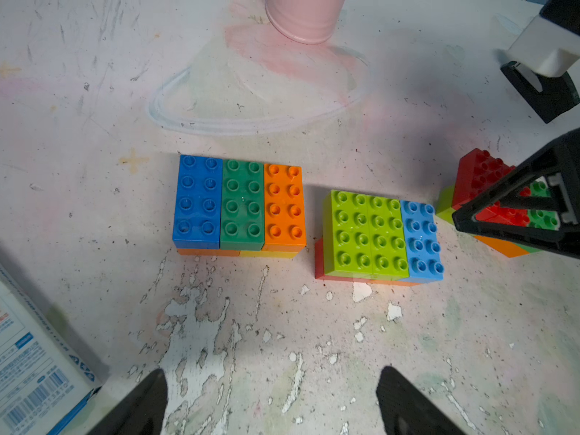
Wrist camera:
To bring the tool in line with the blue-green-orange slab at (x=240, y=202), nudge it left.
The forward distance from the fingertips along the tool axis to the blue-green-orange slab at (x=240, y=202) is 11.1 centimeters.
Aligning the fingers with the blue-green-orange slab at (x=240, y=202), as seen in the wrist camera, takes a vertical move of 2.4 centimeters up.
